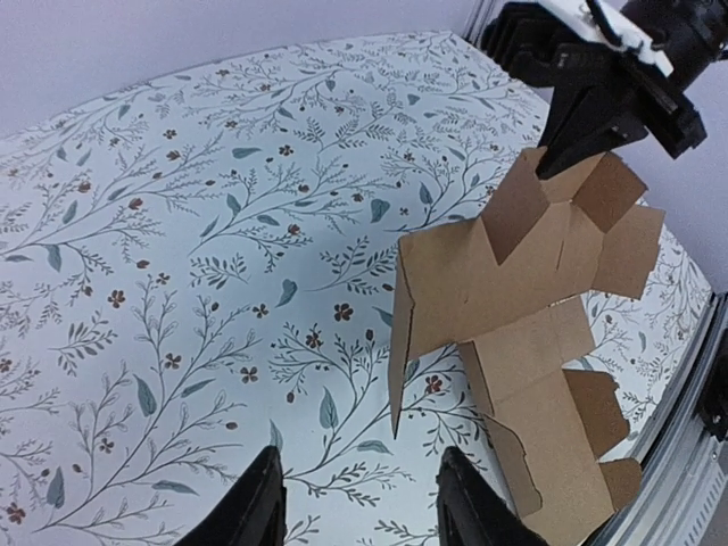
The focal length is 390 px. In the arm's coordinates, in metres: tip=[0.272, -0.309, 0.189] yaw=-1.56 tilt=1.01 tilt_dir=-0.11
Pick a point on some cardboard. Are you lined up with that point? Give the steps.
Cardboard: at (491, 283)
Where the gripper would land if it went straight down: (311, 478)
Offset right in the image ≈ 0.118 m
Offset up in the image ≈ 0.132 m
Image right, in the arm's axes = (cos(yaw), sin(yaw)) = (cos(-1.56), sin(-1.56)) = (0.011, -1.000)
Image up, in the arm's axes = (-sin(yaw), cos(yaw)) = (1.000, 0.011)
Move = offset right × image right + offset up × image up = 0.118 × (0.011, -1.000) + 0.132 × (1.000, 0.011) = (0.133, -0.117) m
Target = tip + move = (0.272, -0.309) + (0.133, -0.117) = (0.405, -0.426) m
Length of the move = √(0.133² + (-0.117)²) = 0.177 m
Lined up (within 0.02 m)? 0.177 ≥ 0.02, so no
